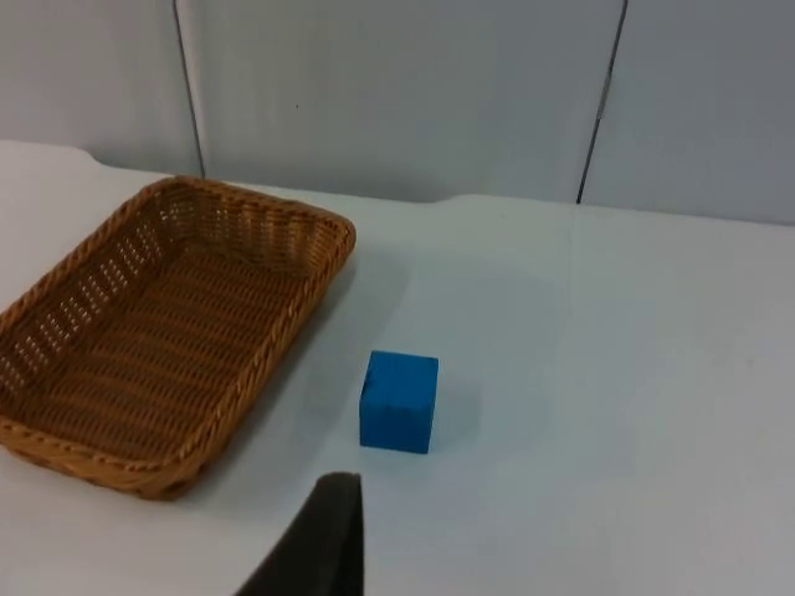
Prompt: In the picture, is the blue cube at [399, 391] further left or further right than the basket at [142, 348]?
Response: right

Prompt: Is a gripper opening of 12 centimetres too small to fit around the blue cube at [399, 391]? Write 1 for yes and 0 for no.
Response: 0

